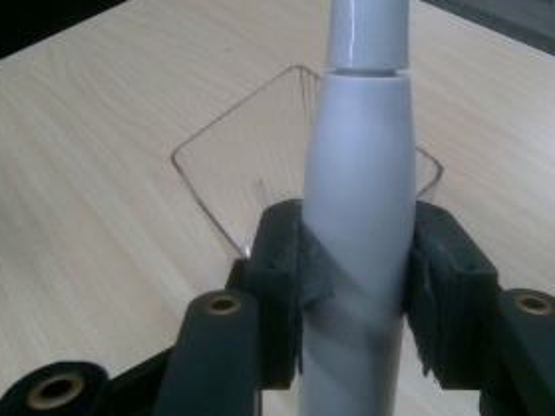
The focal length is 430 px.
At which pixel can you see any container, and how far away, in centimeters? -> (209, 166), 25.0 centimetres
Q: distance between the point at (476, 303) and the point at (512, 243)? -> 24.6 centimetres
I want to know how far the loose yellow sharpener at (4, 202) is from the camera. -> not visible
If you stretched a string from the point at (450, 8) straight to the point at (520, 277), how long would it be? -> 125.9 centimetres
